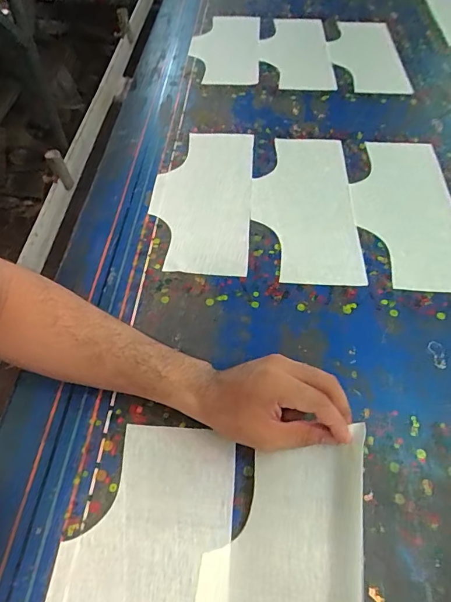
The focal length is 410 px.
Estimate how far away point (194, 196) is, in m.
0.628
